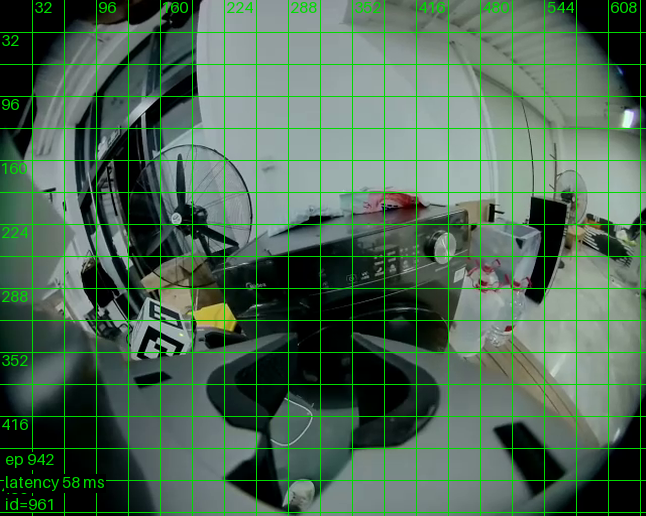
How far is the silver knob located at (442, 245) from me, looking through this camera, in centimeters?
It's about 24.7 centimeters away.
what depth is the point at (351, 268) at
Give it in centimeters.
Roughly 26.7 centimeters.
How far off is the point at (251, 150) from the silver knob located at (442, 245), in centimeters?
Looks like 106.3 centimeters.
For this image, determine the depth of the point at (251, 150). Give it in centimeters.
Roughly 77.1 centimeters from the viewpoint.
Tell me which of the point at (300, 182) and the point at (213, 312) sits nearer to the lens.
It looks like the point at (213, 312) is nearer.
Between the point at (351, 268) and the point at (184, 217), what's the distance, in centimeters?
About 84.1 centimeters.
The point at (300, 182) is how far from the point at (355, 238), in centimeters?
Around 77.9 centimeters, point to point.
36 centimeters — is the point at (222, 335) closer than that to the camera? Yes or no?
yes
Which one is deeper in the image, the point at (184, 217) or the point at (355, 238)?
The point at (184, 217) is more distant.
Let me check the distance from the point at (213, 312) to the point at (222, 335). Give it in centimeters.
roughly 55.9 centimeters
